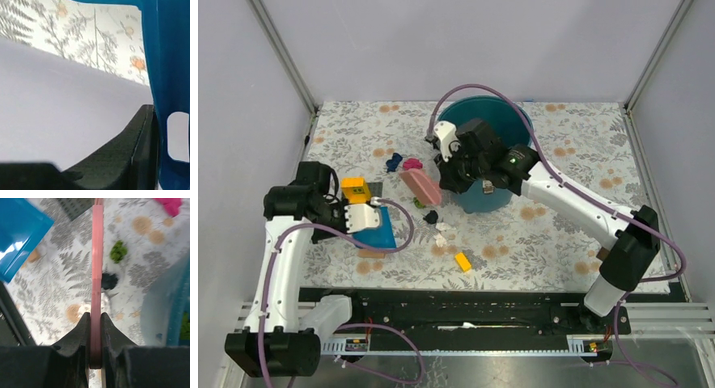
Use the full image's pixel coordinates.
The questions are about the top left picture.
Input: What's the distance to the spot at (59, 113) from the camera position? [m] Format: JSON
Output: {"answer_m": 0.464}
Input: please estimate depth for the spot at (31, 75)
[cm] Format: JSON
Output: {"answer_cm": 49.6}
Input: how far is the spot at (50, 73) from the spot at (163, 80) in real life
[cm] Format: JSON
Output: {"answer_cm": 37.4}
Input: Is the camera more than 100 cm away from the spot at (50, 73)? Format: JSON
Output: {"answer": false}
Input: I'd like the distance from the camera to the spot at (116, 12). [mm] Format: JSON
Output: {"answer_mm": 356}
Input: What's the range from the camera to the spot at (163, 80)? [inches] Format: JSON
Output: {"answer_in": 4.9}
